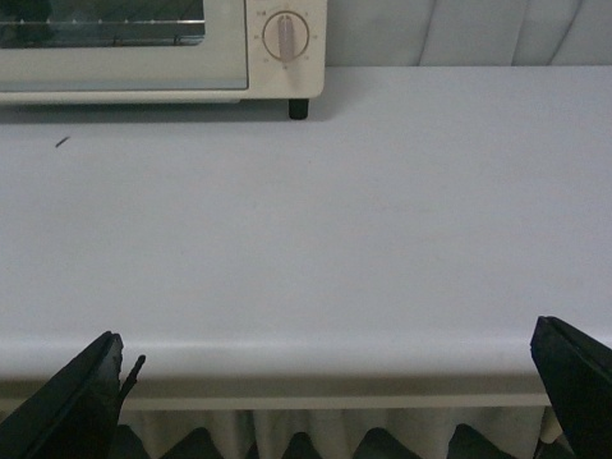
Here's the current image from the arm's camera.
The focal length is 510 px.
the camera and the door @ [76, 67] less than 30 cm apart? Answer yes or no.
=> No
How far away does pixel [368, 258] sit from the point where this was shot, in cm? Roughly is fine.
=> 33 cm
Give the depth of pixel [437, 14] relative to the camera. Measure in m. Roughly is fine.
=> 0.60 m
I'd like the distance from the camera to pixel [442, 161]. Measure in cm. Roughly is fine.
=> 45 cm
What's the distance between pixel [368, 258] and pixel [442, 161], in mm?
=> 164 mm
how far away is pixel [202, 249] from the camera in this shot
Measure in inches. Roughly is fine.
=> 13 in
